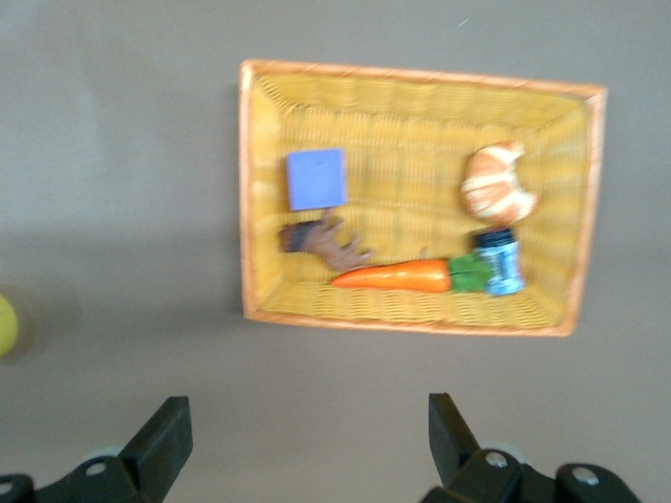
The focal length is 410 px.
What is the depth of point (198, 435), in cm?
55.4
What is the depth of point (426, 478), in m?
0.571
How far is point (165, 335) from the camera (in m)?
0.533
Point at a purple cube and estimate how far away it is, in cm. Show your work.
Location: (316, 172)
Edges: (314, 150), (318, 207)
Apparent span = sqrt((318 - 314)**2 + (207 - 150)**2) = 57 px
True span ~ 6.2 cm
Depth = focal length * true span / apparent span = 410 * 6.2 / 57 = 44.6 cm
